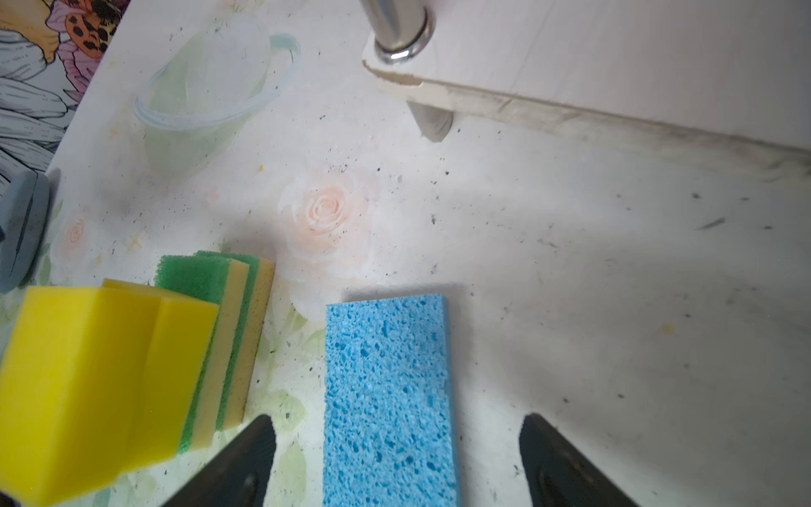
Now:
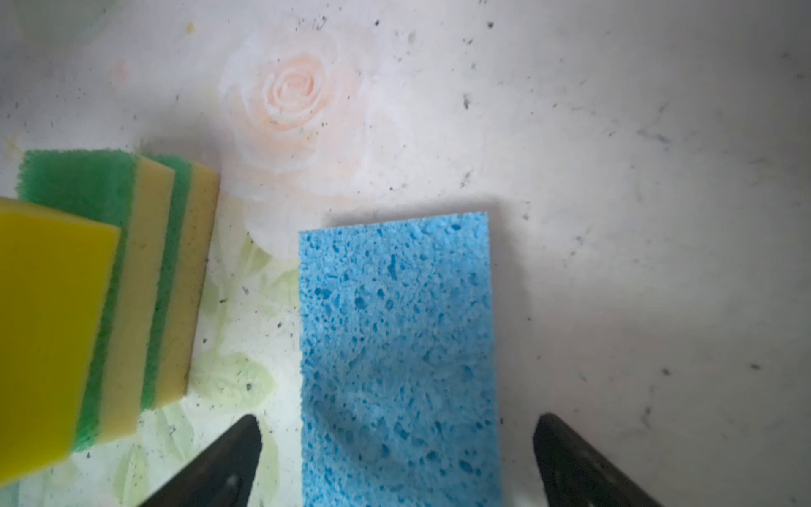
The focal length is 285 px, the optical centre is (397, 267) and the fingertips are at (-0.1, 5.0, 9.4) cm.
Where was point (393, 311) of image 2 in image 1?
[384, 358]
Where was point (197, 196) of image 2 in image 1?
[260, 280]
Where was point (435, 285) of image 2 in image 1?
[411, 340]
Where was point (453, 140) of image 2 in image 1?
[425, 244]
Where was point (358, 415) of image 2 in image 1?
[362, 431]
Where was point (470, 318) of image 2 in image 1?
[432, 362]
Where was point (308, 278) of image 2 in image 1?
[331, 336]
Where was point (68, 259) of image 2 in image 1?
[192, 325]
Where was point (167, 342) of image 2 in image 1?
[234, 380]
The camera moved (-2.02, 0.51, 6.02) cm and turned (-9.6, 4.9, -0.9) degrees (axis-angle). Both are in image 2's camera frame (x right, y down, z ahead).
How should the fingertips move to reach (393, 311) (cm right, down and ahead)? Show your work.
In image 1: (384, 358)
Lens distortion: small
Corrected for the turn = (384, 358) rotated by (9.6, -4.9, 0.9) degrees = (359, 308)
Disparity in x = 359 − 393 = -34 px
Pixels from centre = 359 − 397 = -38 px
Depth = (focal length × move right − pixels from centre × move ahead) / disparity = (285 × (-2.02) − (-38) × 6.02) / (-34) = (-575.7 − (-228.76)) / (-34) = -346.94 / (-34) = 10.2 cm
Right of the camera ≈ -0.2 cm
Down from the camera ≈ 1.4 cm
Offset = (right, down, depth) − fingertips = (-0.2, 1.4, 10.2) − (-0.1, 5.0, 9.4) = (-0.1, -3.6, 0.8) cm
Between the fingers? no
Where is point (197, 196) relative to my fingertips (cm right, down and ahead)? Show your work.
In image 1: (260, 280)
Lens distortion: small, but non-square pixels can throw off triangulation
Estimated depth ≈ 14.2 cm
Right of the camera = (x − centre x) × depth / focal length = (197 − 397) × 14.2 / 285 = -10.0 cm
Down from the camera = (y − centre y) × depth / focal length = (196 − 267) × 14.2 / 285 = -3.5 cm
Offset = (right, down, depth) − fingertips = (-10.0, -3.5, 14.2) − (-0.1, 5.0, 9.4) = (-9.9, -8.5, 4.8) cm
Between the fingers? no
